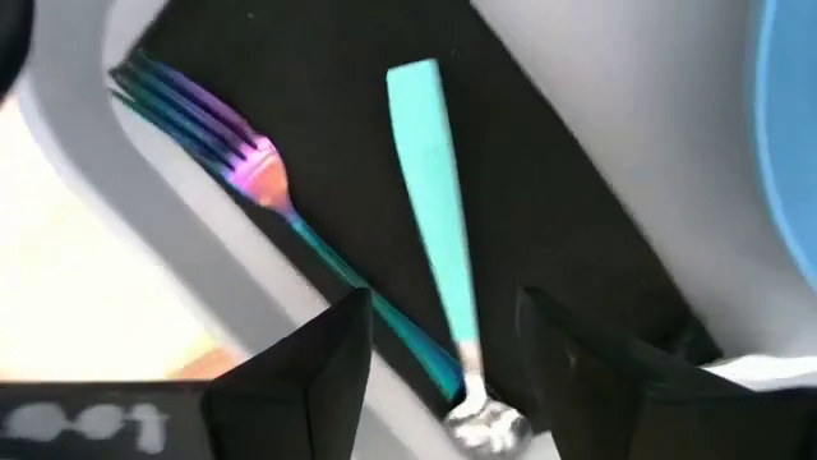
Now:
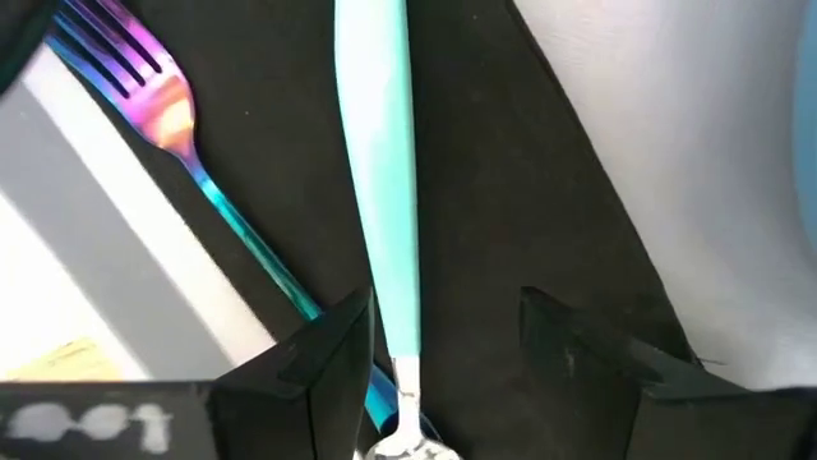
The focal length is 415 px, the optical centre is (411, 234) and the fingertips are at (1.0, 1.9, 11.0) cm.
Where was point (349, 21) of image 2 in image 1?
[402, 104]
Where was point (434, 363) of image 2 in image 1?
[492, 345]
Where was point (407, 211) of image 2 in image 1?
[458, 234]
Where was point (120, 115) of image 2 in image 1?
[229, 184]
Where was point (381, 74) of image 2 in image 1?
[428, 144]
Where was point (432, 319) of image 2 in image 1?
[487, 310]
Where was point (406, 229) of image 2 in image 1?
[460, 246]
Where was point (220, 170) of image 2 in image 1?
[312, 218]
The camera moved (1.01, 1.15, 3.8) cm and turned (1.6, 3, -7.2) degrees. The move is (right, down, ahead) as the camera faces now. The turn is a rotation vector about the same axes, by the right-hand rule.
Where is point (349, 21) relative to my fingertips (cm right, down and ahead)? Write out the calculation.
In image 1: (402, 104)
Lens distortion: small
Without the rotation = (402, 104) rotated by (-1.6, -3, 7.2) degrees = (396, 115)
Parallax in y = 115 - 21 = 94 px
Pixels from centre = 115 - 234 = -119 px
Depth = (focal length * move down - pixels from centre * move ahead) / parallax = (415 * 1.15 - (-119) * 3.8) / 94 = (477.25 - (-452.2)) / 94 = 929.45 / 94 = 9.9 cm
Right of the camera = (x - centre x) * depth / focal length = (349 - 411) * 9.9 / 415 = -1.5 cm
Down from the camera = (y - centre y) * depth / focal length = (21 - 234) * 9.9 / 415 = -5.1 cm
Offset = (right, down, depth) - fingertips = (-1.5, -5.1, 9.9) - (1.0, 1.9, 11.0) = (-2.5, -7.0, -1.1) cm
Between the fingers? no
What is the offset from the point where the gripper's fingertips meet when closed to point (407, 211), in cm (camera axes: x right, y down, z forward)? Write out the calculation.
In image 1: (458, 234)
Lens distortion: small
Without the rotation = (458, 234) rotated by (-1.6, -3, 7.2) degrees = (435, 250)
Parallax in y = 250 - 211 = 39 px
Pixels from centre = 250 - 234 = 16 px
Depth = (focal length * move down - pixels from centre * move ahead) / parallax = (415 * 1.15 - 16 * 3.8) / 39 = (477.25 - 60.8) / 39 = 416.45 / 39 = 10.7 cm
Right of the camera = (x - centre x) * depth / focal length = (407 - 411) * 10.7 / 415 = -0.1 cm
Down from the camera = (y - centre y) * depth / focal length = (211 - 234) * 10.7 / 415 = -0.6 cm
Offset = (right, down, depth) - fingertips = (-0.1, -0.6, 10.7) - (1.0, 1.9, 11.0) = (-1.1, -2.5, -0.3) cm
Between the fingers? no
